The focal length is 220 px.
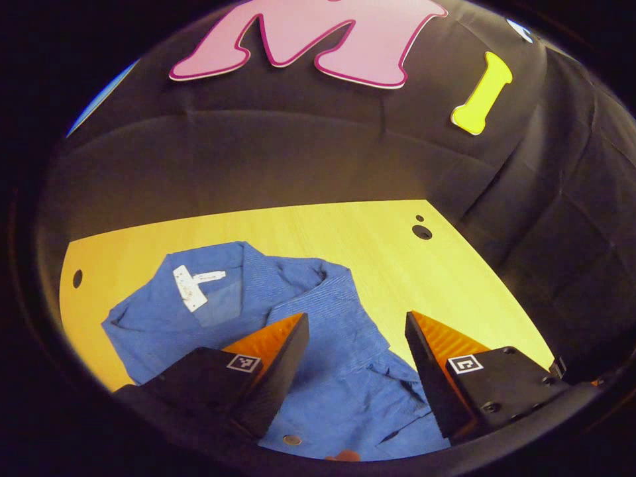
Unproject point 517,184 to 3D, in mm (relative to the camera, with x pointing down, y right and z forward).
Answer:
(-222, 648, 451)

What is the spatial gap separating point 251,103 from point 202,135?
85 millimetres

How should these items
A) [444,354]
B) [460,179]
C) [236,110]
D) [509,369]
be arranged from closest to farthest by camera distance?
[509,369]
[444,354]
[236,110]
[460,179]

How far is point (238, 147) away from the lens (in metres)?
0.280

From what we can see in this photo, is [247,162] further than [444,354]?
Yes

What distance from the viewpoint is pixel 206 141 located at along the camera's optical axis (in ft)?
0.814

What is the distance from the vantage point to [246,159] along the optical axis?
305mm

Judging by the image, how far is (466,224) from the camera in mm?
640

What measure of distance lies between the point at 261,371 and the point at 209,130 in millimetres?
315

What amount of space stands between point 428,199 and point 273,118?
1.661 ft

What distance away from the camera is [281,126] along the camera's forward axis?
0.906 feet

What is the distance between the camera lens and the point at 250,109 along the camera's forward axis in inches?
9.21

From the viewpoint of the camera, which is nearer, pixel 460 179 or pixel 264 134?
pixel 264 134

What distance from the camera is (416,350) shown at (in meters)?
0.099

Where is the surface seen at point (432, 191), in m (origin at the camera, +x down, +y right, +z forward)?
(-0.160, 0.321, 0.529)

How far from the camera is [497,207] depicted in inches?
21.28

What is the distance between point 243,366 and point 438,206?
0.684 m
